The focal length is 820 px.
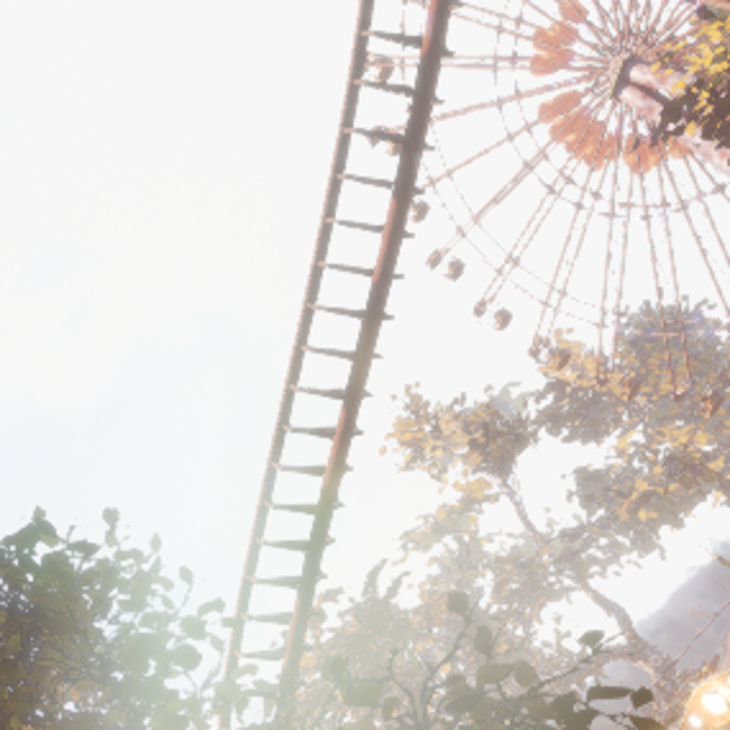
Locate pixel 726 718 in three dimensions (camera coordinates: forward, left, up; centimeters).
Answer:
(1437, -573, -596)

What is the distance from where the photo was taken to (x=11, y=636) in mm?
4471

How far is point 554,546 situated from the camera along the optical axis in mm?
69904

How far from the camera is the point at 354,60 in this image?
56.1ft

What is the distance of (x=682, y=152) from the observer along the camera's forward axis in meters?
55.2

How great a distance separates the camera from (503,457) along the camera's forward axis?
72.8 meters

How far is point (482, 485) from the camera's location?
72275 millimetres

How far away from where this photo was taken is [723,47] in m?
33.1

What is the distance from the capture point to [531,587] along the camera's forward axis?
2438 inches

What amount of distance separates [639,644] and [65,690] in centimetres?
6720

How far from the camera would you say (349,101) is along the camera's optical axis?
56.5 ft

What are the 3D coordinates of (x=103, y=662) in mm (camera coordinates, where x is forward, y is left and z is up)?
(4812, 1679, -1902)

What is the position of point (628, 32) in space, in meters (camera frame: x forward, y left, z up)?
(52.33, -13.81, 18.20)
